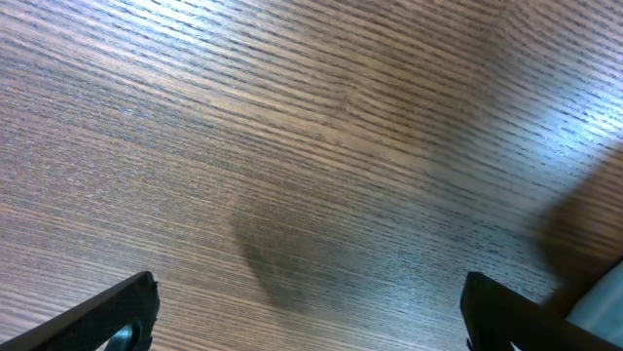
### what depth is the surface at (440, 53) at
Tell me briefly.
In this image, the depth of the surface at (440, 53) is roughly 10.3 centimeters.

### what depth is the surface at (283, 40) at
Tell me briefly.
In this image, the depth of the surface at (283, 40) is roughly 10.3 centimeters.

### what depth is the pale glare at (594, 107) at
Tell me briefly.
In this image, the depth of the pale glare at (594, 107) is roughly 10.9 centimeters.

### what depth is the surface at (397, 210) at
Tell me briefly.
In this image, the depth of the surface at (397, 210) is roughly 12.9 centimeters.

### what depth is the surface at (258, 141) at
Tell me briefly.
In this image, the depth of the surface at (258, 141) is roughly 11.8 centimeters.

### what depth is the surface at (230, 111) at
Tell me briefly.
In this image, the depth of the surface at (230, 111) is roughly 11.4 centimeters.

